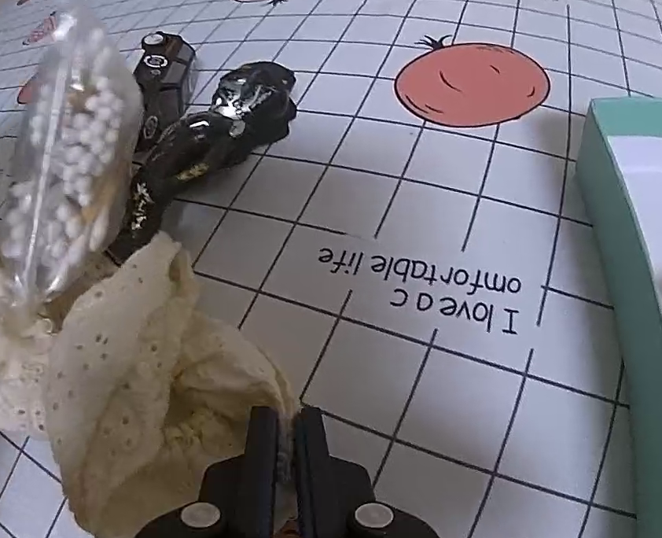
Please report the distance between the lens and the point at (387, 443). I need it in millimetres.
Close to 124 mm.
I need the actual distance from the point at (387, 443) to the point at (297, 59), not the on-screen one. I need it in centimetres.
The distance is about 18.8 cm.
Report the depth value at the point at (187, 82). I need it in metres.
It's 0.225 m away.
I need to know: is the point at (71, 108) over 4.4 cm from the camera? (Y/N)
Y
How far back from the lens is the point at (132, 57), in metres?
I'd estimate 0.275 m.
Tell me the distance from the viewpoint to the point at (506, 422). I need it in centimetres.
Around 12.0 cm.
